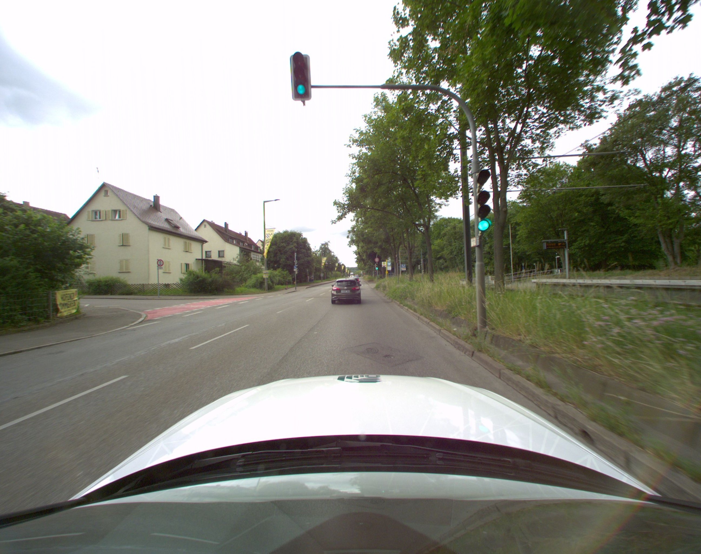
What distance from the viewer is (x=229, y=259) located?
47.0 m

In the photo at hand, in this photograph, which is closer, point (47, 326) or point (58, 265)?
point (47, 326)

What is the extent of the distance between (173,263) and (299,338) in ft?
109

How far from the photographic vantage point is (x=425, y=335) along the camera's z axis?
22.2 feet

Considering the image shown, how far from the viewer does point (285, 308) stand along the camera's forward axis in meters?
13.8

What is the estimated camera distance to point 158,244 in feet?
98.2

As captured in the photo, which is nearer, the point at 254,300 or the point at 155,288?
the point at 254,300

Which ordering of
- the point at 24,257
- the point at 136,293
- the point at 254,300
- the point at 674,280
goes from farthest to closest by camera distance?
the point at 136,293
the point at 254,300
the point at 674,280
the point at 24,257

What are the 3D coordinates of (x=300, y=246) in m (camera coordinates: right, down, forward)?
(-9.89, -5.13, 47.60)

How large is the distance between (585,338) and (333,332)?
214 inches

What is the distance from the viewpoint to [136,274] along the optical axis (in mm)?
28379

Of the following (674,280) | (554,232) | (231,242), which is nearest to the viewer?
(674,280)

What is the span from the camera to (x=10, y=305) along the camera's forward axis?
8468 mm

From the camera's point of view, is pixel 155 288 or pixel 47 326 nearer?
pixel 47 326

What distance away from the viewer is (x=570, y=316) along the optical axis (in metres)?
3.91

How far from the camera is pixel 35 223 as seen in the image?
992 centimetres

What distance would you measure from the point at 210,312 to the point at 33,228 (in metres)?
6.82

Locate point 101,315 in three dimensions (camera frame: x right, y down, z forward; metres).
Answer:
(-11.81, 1.84, 12.21)

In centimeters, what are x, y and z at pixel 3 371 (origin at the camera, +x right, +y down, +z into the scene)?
(-683, 183, 509)

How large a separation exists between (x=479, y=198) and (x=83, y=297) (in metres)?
17.1

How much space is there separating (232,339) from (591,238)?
29.9 m

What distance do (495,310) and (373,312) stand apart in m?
6.52

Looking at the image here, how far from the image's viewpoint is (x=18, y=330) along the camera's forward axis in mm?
8410
